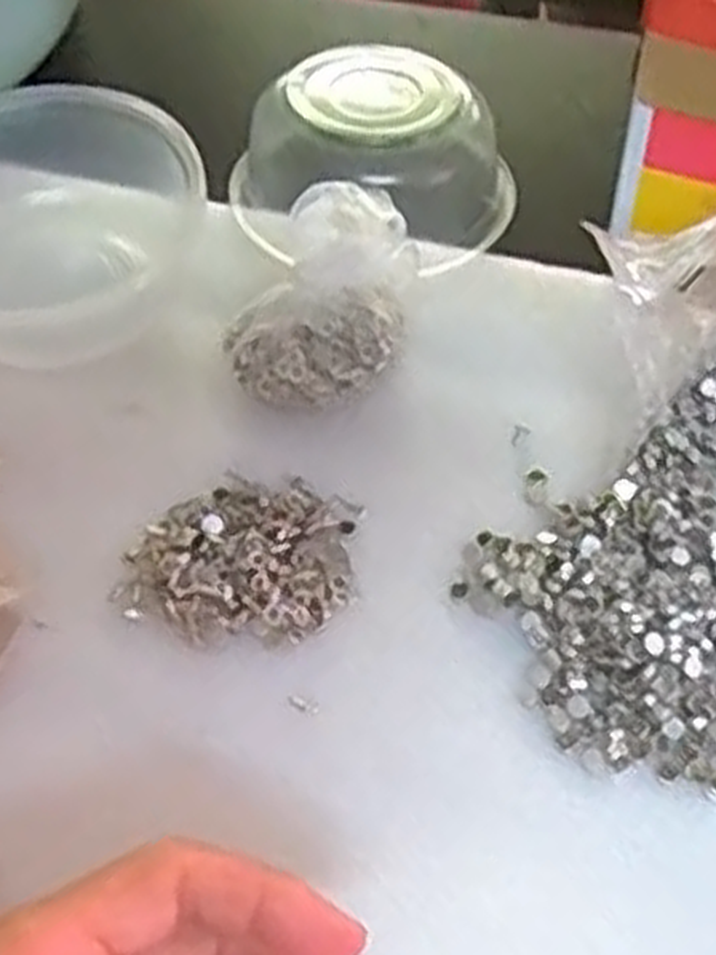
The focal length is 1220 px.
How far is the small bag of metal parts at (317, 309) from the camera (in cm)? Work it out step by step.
Edges: (319, 183), (319, 410)
Physical span: about 7.8 cm
Span in pixels = 410 - 183 = 227 px
Depth = focal length * physical span / span in pixels = 1220 * 7.8 / 227 = 41.9 cm
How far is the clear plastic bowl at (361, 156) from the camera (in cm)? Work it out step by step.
Edges: (228, 185), (517, 185)
Physical span: about 11.1 cm
Span in pixels = 517 - 228 = 289 px
Depth = focal length * physical span / span in pixels = 1220 * 11.1 / 289 = 46.9 cm
